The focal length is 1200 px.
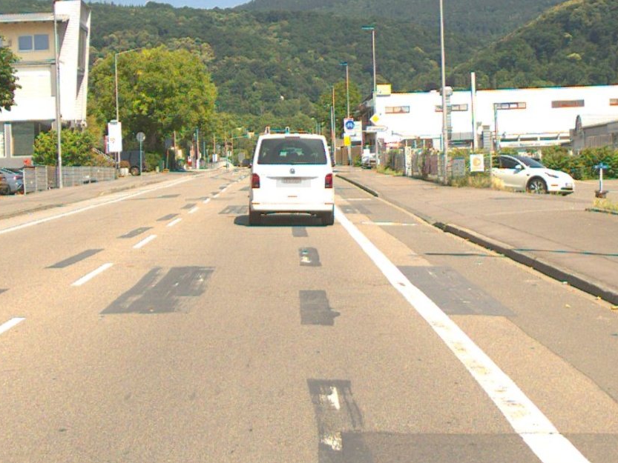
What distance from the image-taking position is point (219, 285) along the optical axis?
1440cm

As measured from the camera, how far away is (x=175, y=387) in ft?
26.5

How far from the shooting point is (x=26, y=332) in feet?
35.2

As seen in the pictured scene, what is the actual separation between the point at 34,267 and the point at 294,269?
13.5ft

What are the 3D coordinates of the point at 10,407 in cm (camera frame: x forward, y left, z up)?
(752, 186, -105)

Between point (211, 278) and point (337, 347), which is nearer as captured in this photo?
point (337, 347)

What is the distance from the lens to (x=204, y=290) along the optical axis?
45.7 ft

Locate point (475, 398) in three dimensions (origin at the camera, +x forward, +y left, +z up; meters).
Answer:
(7.77, -1.06, -1.01)

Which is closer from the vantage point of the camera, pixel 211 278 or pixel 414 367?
pixel 414 367

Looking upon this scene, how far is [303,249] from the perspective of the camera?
19800 mm

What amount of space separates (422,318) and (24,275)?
23.1 feet

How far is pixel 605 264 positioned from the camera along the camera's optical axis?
50.0 feet

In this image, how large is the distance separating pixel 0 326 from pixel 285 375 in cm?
389

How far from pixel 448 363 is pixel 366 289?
5.34 meters

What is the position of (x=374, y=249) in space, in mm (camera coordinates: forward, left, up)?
(19900, -1075, -273)

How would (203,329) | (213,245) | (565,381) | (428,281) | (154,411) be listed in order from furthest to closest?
1. (213,245)
2. (428,281)
3. (203,329)
4. (565,381)
5. (154,411)

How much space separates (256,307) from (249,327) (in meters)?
1.40

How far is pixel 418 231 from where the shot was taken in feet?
83.4

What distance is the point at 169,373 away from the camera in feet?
27.9

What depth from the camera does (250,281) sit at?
1489 centimetres

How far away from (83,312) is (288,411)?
514 centimetres

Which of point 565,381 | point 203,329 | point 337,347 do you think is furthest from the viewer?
point 203,329

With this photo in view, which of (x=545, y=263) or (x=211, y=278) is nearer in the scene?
(x=211, y=278)
